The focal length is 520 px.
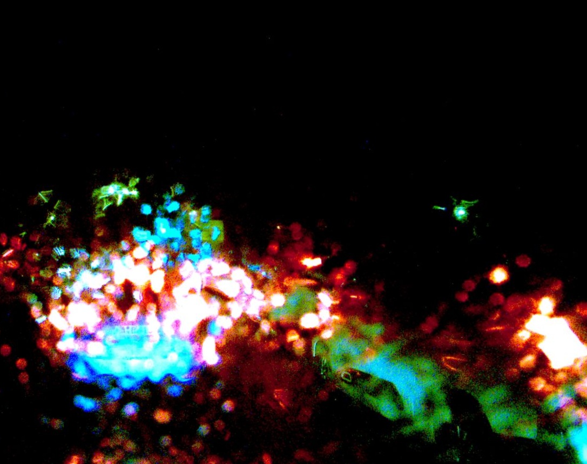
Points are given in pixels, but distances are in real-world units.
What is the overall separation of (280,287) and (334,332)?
4200 mm

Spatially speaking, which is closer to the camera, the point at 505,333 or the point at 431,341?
the point at 505,333

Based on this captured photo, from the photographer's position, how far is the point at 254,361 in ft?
28.8

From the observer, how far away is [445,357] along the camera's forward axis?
3.79 m

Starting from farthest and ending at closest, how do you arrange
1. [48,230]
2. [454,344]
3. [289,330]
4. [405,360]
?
[48,230] → [289,330] → [405,360] → [454,344]

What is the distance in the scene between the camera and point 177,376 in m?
5.45

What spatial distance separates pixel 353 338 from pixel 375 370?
644mm

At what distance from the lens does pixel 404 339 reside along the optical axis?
14.1ft

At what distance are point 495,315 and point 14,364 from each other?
7154mm

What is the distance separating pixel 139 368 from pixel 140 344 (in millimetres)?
257

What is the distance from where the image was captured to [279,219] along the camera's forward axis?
49.0 metres

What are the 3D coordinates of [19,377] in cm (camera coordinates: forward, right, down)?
(673, -387, 205)

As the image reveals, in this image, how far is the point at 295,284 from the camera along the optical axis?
33.3ft

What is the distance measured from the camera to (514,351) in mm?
3141

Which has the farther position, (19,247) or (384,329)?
(19,247)

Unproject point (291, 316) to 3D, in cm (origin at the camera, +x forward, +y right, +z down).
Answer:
(1003, -6, 156)

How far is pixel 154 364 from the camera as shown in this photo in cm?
537

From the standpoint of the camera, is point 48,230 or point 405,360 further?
point 48,230

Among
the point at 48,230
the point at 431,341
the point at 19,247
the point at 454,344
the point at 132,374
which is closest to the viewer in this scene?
the point at 454,344

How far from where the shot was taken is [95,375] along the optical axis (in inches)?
206

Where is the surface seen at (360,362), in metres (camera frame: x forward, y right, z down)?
(5.15, 0.60, 1.21)

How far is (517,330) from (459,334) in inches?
19.8

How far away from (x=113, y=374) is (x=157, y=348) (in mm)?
555
